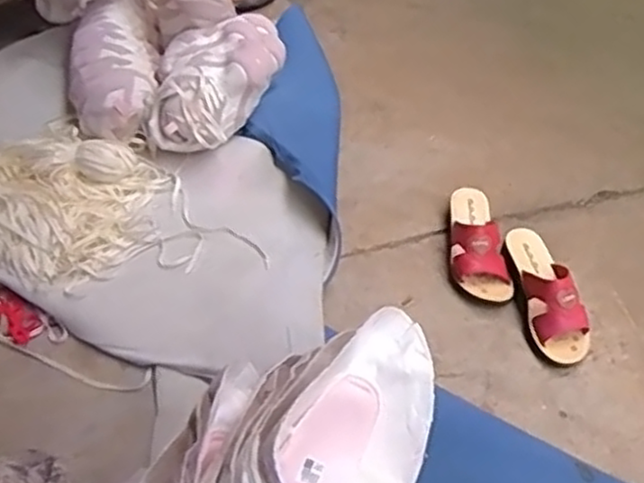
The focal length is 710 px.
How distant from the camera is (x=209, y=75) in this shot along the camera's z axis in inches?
47.15

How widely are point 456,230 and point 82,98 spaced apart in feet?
2.164

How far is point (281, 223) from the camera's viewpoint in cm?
113.8

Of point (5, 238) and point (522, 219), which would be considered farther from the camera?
point (522, 219)

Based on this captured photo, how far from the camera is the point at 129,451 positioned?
965mm

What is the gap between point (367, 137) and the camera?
1329 millimetres

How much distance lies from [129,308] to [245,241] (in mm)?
206

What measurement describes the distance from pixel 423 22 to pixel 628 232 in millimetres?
690

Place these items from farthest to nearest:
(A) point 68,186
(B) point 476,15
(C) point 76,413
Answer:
(B) point 476,15 > (A) point 68,186 > (C) point 76,413

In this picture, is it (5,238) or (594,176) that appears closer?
(5,238)

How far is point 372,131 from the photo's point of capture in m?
1.347

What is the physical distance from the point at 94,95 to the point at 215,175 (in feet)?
0.794

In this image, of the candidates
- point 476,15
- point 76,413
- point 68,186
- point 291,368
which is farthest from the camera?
point 476,15

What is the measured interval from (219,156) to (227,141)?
0.099ft

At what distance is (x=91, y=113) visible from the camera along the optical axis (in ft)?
3.908

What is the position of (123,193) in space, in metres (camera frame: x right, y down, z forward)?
(-0.333, -0.081, 1.190)

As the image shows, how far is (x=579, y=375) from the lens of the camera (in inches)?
40.69

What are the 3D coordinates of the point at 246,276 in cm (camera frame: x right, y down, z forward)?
(-11.6, 5.3, 108.9)

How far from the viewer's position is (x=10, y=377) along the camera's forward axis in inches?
39.73

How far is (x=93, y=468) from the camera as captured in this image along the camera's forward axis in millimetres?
959

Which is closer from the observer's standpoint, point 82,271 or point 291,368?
point 291,368

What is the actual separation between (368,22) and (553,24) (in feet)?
1.407

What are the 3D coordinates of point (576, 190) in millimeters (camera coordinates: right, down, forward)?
(452, -90, 1278)
